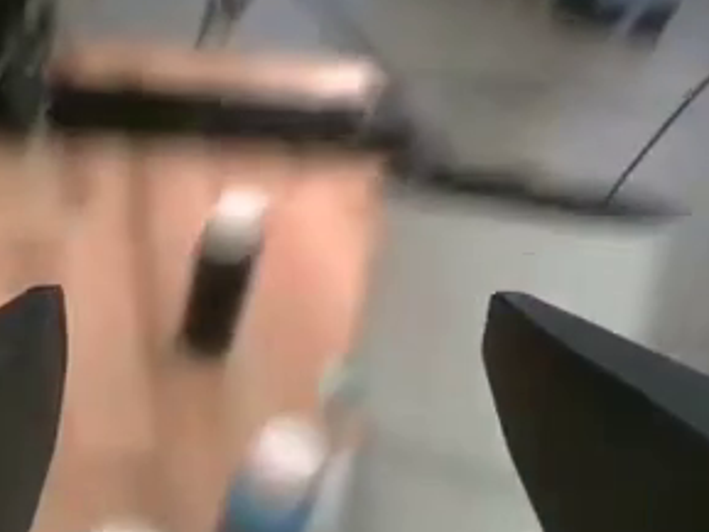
The camera sees the point at 477,11 at a depth of 4208 millimetres.
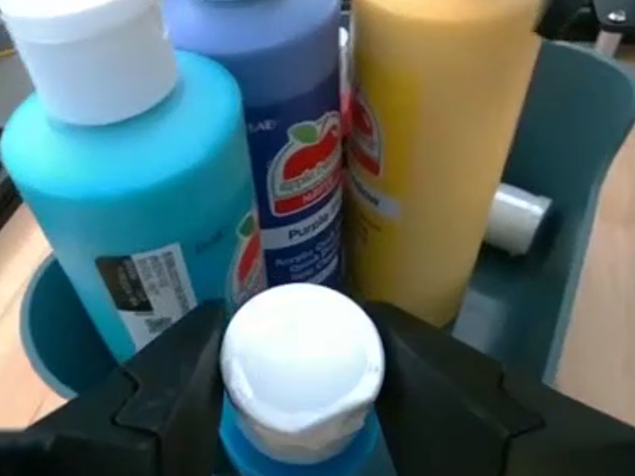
The camera sees the point at 185,192 at a depth of 100 millimetres.
